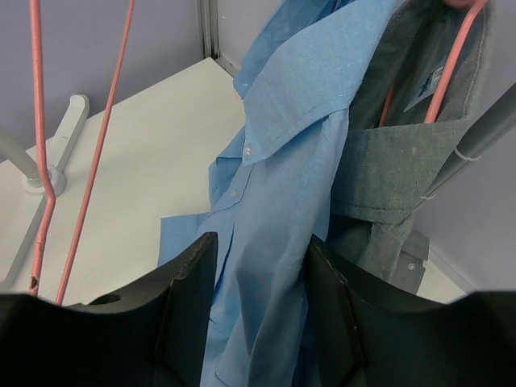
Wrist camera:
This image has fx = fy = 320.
Q: i need the depth for the light blue shirt near (298, 80)
Measure in cm.
A: about 13.4 centimetres
Q: Is the light blue shirt near (298, 80) left or right of the robot hand?
A: right
